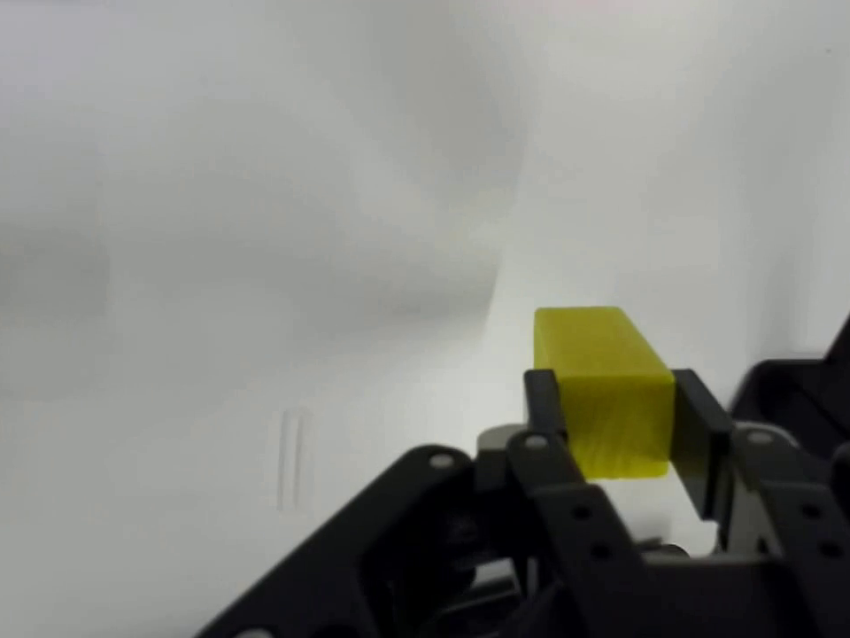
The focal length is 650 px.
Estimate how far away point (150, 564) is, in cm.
26.3
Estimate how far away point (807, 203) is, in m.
0.28
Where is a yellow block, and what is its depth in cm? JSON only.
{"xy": [591, 346], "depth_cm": 17.0}
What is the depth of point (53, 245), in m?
0.18
